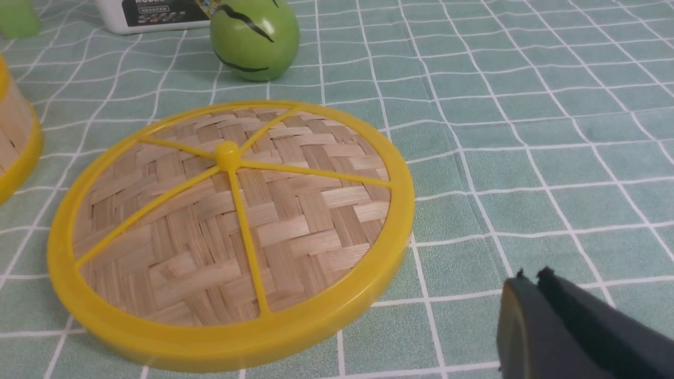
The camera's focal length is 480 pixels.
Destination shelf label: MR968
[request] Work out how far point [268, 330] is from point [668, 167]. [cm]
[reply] 28.1
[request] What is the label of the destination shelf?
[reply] The destination shelf is labelled MR968.
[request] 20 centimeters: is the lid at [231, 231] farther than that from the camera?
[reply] Yes
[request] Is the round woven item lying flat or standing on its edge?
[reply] The round woven item is lying flat on the checked surface.
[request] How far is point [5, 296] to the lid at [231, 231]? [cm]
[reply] 13.7
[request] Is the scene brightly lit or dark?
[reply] Brightly lit
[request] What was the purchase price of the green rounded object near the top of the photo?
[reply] The price of the green rounded object cannot be determined from the photo.
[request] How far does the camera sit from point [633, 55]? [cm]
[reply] 42.5
